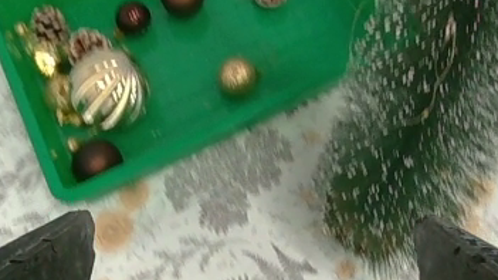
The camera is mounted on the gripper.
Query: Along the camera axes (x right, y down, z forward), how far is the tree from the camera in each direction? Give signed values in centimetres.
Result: (9.6, -4.9, 27.7)
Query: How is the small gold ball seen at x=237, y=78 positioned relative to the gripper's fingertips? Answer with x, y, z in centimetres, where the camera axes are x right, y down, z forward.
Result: (-1.7, -8.7, 39.0)
